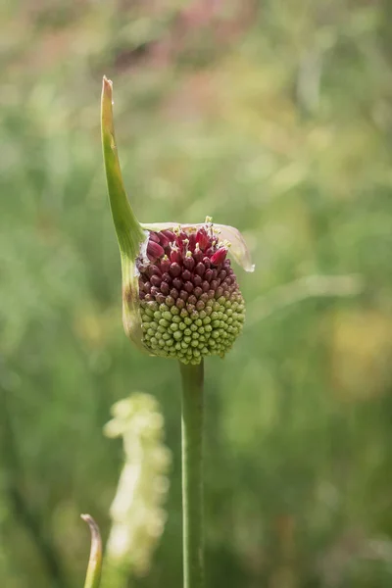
Could you check if the green bract leaf at (122, 220) is closer to the camera than 20 cm? Answer yes or no.
No

Guess how far point (186, 316) is from the lens.
About 25.7 cm

Looking at this photo, what's the depth of point (188, 412)?
About 26.7 cm

Give the 3D distance separating point (188, 412) and point (186, 316).
About 2.7 cm

How far is point (233, 255) from where the picture was taken?
About 28.1 cm

Is point (208, 313) less than 10 cm from the camera? Answer yes or no.
No

Can you measure the green bract leaf at (122, 220) to point (208, 313)?
About 3.1 cm

